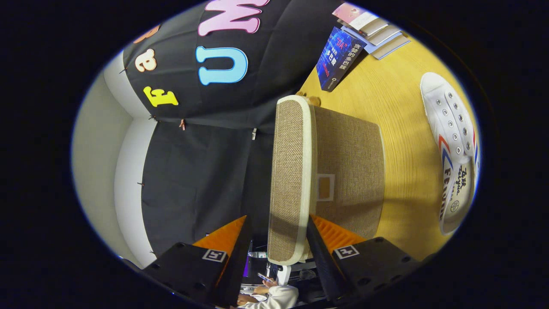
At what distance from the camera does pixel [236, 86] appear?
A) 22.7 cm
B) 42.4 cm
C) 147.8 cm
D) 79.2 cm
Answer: D)
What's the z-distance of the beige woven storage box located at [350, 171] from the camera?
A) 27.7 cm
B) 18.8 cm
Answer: B)
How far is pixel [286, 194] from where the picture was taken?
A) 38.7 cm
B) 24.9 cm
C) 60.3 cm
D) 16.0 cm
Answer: D)
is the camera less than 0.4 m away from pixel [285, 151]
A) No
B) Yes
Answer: B)
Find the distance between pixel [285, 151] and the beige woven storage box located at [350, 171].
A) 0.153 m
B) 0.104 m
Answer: B)
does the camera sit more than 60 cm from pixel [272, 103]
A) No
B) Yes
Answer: B)
